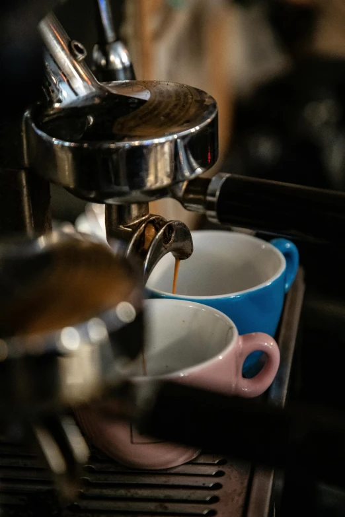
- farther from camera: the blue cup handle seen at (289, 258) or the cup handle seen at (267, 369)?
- the blue cup handle
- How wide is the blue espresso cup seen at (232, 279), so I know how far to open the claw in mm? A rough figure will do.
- 82mm
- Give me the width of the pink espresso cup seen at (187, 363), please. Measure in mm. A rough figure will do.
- 87mm
